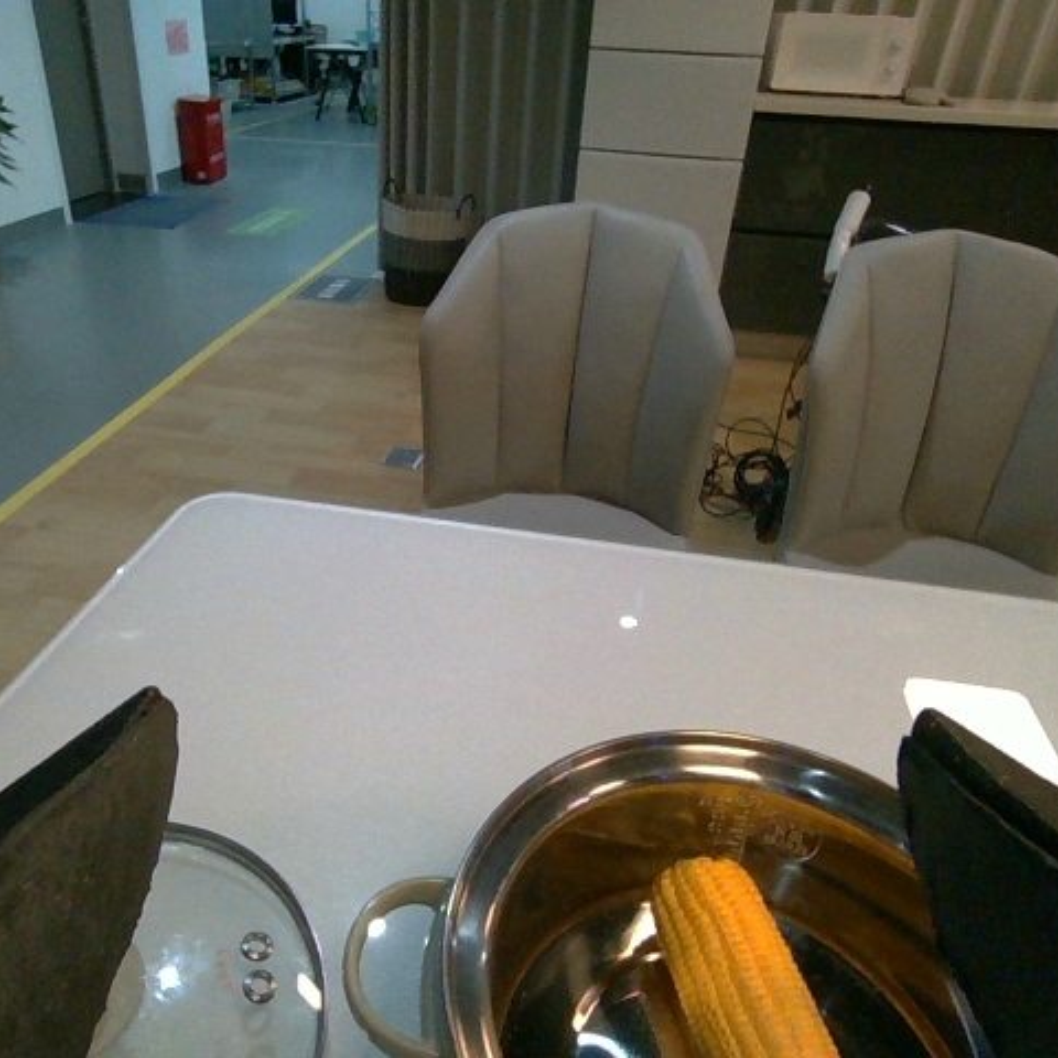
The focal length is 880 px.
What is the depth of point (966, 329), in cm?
125.4
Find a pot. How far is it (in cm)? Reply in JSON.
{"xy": [541, 953], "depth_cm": 38.4}
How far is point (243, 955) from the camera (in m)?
0.454
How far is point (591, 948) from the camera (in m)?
0.399
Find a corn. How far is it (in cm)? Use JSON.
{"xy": [743, 992], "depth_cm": 34.8}
